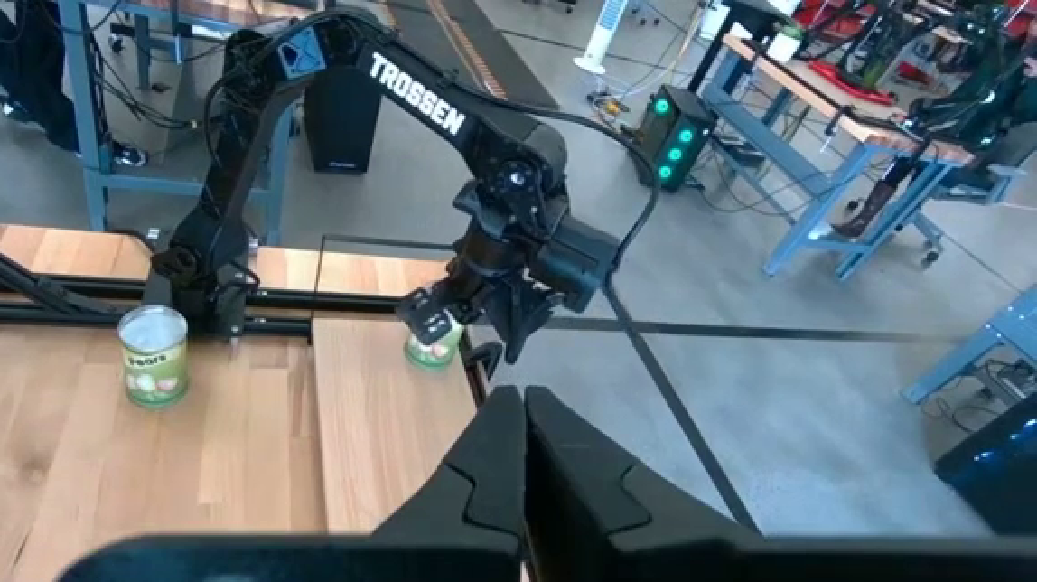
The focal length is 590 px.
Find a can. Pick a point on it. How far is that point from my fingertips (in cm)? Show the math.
Where the fingertips would meet: at (514, 420), depth ≈ 10.9 cm
Can: at (152, 328), depth ≈ 63.4 cm
Ahead = object depth − fingertip depth = 63.4 − 10.9 = 52.5 cm
Right of the fingertips ≈ -34.4 cm
Down from the fingertips ≈ -1.1 cm
Straight-line distance = √(ahead² + right² + down²) = √(52.5² + (-34.4)² + (-1.1)²) = 62.8 cm
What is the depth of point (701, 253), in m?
3.28
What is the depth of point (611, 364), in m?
2.35
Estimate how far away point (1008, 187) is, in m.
3.73
